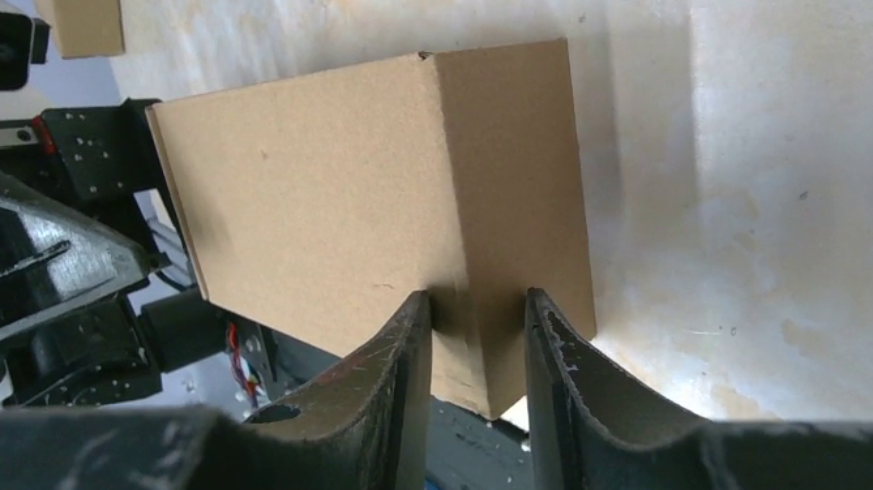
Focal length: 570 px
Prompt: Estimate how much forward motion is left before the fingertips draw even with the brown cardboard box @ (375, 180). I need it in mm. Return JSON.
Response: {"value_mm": 21}

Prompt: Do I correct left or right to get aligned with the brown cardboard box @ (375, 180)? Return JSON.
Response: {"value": "left"}

